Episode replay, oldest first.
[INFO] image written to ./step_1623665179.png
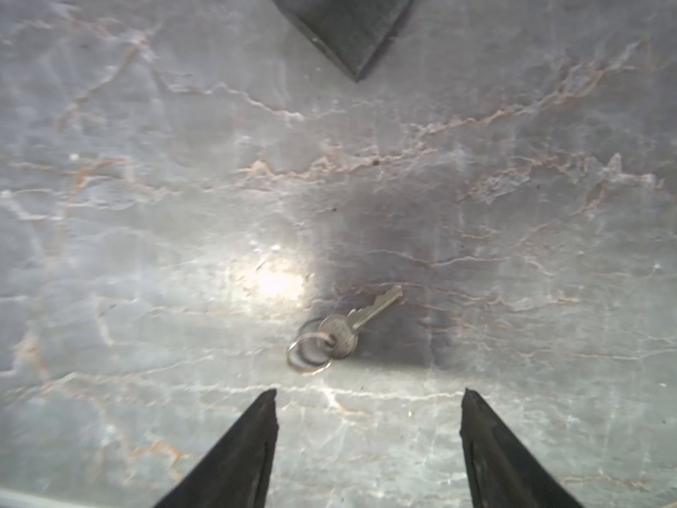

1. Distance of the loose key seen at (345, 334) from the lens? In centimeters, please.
It's roughly 12 cm from the lens.
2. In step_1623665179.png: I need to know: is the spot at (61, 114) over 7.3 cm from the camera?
yes
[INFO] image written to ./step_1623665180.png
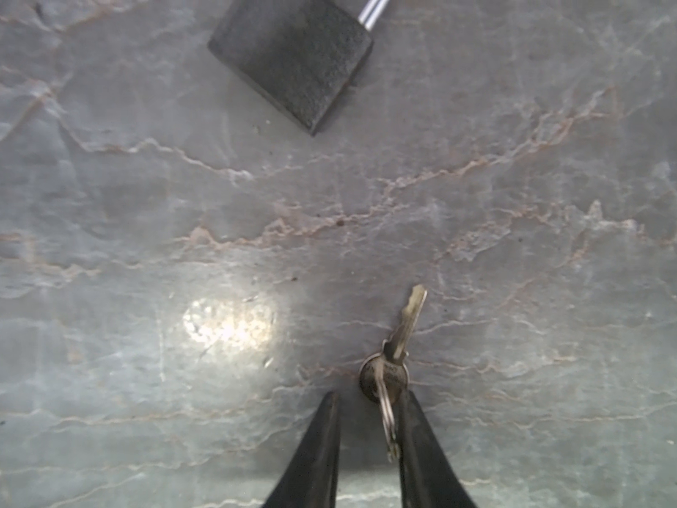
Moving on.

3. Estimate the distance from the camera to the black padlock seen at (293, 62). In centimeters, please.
7 cm, roughly.
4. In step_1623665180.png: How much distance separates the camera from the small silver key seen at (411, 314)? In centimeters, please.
That's 9 cm.
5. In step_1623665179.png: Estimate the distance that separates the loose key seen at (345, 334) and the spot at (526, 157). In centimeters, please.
I get 9 cm.
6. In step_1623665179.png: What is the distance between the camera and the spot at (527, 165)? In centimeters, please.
9 cm or so.
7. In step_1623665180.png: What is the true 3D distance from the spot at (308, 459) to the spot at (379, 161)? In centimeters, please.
Best guess: 8 cm.
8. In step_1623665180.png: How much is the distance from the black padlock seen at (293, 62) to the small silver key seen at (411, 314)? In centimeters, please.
My estimate is 8 cm.
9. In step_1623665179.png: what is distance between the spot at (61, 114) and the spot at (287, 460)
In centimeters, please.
Approximately 16 cm.
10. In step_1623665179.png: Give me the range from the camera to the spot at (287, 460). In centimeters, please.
It's 14 cm away.
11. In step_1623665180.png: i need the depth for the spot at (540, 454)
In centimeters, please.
About 10 cm.
